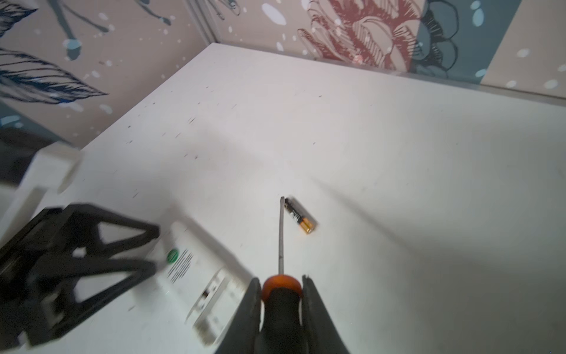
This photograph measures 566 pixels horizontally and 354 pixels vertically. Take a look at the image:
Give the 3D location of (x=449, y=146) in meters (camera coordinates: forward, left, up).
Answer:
(0.204, -0.171, 0.026)

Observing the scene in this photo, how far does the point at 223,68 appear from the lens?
1.491ft

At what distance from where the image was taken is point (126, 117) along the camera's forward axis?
18.78 inches

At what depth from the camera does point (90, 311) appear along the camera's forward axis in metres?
0.172

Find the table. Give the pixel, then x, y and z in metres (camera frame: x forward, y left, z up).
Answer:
(398,153), at (0.216, -0.126, 0.020)

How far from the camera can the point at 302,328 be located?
6.5cm

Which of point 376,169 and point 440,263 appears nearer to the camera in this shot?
point 440,263

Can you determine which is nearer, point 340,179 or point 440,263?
point 440,263

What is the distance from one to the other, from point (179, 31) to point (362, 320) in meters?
0.711

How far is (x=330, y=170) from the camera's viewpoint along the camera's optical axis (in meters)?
0.230

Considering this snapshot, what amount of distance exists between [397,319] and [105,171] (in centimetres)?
49.2

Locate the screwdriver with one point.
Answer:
(281, 239)

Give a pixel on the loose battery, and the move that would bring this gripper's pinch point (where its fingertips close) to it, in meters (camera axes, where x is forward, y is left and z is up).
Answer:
[298,216], offset (0.116, -0.019, 0.009)

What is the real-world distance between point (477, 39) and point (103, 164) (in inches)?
24.44

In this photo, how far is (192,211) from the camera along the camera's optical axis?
26.1 centimetres

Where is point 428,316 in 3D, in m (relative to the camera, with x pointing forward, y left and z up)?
(0.143, -0.105, -0.096)

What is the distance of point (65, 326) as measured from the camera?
160 millimetres

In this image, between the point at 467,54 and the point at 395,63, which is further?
the point at 395,63

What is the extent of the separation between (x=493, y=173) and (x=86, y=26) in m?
0.734

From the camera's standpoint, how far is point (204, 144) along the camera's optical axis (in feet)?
1.076
